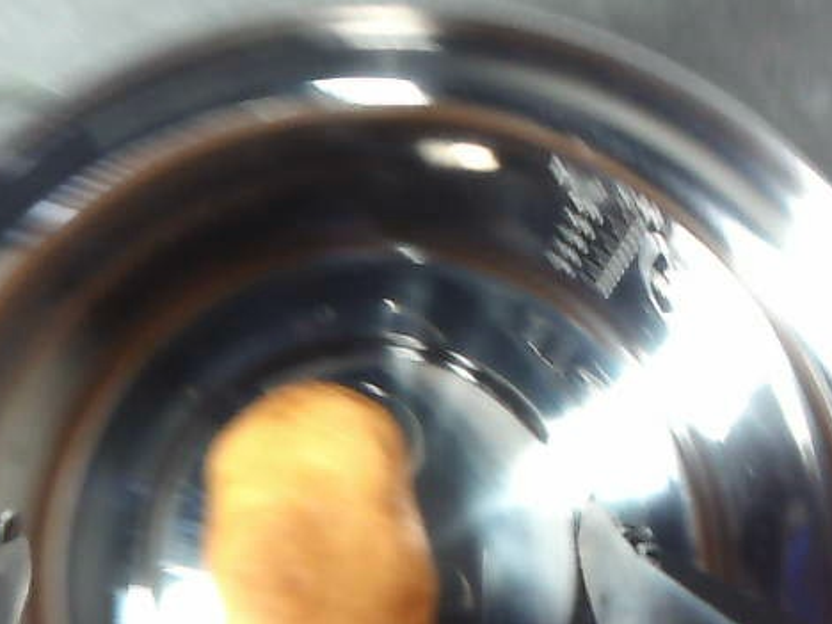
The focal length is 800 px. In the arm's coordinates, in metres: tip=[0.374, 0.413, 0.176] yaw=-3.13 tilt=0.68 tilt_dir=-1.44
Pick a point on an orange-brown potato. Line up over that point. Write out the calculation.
Orange-brown potato: pixel (319, 557)
Where the gripper would land: (329, 563)
Gap right in the picture ≈ -0.002 m
Gap up in the picture ≈ 0.001 m
Picture right, in the arm's axes = (cos(yaw), sin(yaw)) = (cos(-3.13), sin(-3.13)) = (-1.000, -0.012)
Picture up, in the arm's axes = (-sin(yaw), cos(yaw)) = (0.012, -1.000)
Move = gap right · picture right + gap up · picture up = -0.002 · (-1.000, -0.012) + 0.001 · (0.012, -1.000) = (0.002, -0.001) m
Goal = tip + move = (0.374, 0.413) + (0.002, -0.001) = (0.376, 0.412) m
Length of the move = √(0.002² + (-0.001)²) = 0.002 m
Lined up before moving (within 0.02 m)? 0.002 < 0.02, so yes
